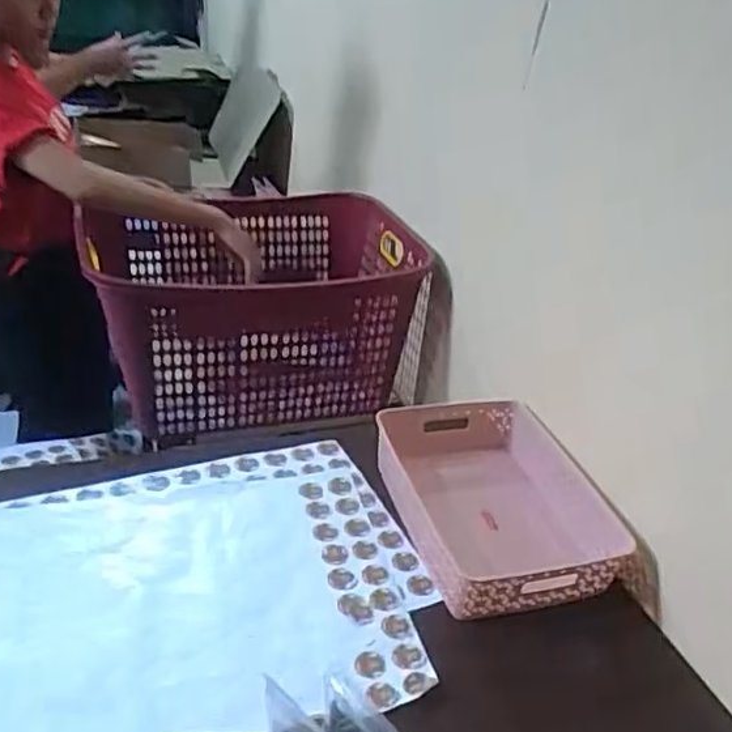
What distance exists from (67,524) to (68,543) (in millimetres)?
28

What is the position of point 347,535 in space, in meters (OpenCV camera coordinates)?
(-0.022, 0.209, 0.893)

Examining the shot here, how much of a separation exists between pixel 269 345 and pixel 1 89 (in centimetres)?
60.1

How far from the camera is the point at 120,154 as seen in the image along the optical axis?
2.209 metres

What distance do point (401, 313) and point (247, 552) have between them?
57.1cm

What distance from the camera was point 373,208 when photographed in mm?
1530

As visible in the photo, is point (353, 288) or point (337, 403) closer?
point (353, 288)

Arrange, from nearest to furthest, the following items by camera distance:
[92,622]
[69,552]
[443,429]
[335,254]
[92,622]
[69,552]
[443,429]
[335,254]

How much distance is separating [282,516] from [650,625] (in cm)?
44.5

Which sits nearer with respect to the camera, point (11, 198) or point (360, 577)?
point (360, 577)

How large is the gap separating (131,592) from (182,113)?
2257 millimetres

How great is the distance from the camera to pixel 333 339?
4.222 feet

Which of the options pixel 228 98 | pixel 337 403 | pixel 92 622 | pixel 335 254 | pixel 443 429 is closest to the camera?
pixel 92 622

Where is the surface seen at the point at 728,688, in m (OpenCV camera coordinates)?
(0.410, 0.364, 0.780)

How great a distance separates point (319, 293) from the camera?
1.213 meters

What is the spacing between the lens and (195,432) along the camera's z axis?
129.5cm

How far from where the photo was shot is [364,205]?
1538 millimetres

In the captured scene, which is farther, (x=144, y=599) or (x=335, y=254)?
(x=335, y=254)

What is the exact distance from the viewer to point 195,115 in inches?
106.13

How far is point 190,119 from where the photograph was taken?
8.900 ft

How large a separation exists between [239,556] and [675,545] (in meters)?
0.499

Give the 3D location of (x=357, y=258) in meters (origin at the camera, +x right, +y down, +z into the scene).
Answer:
(-0.014, -0.215, 1.535)

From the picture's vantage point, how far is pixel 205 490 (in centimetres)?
94.3
